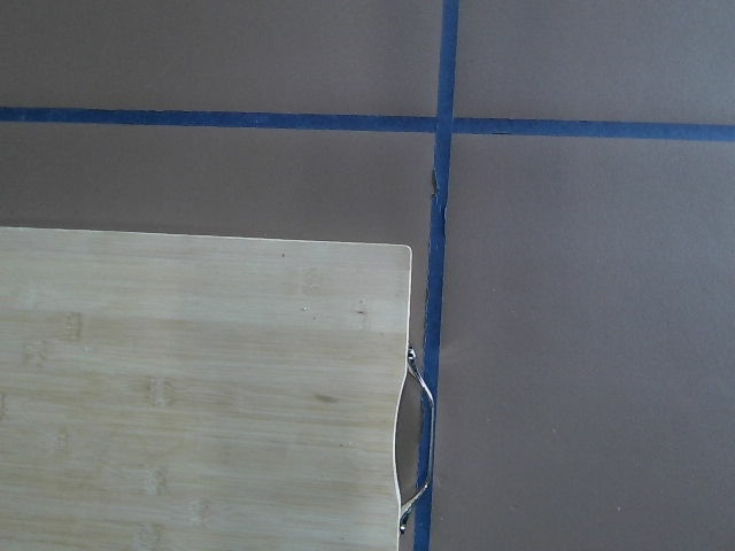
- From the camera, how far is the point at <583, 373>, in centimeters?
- 34.0 cm.
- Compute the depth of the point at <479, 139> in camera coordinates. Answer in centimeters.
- 34.5 cm.
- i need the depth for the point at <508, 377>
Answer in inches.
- 13.5 in.
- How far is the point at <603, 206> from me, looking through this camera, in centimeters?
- 33.9 cm.
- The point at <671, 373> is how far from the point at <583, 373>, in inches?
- 2.1 in.
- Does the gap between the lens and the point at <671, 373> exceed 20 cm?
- Yes.
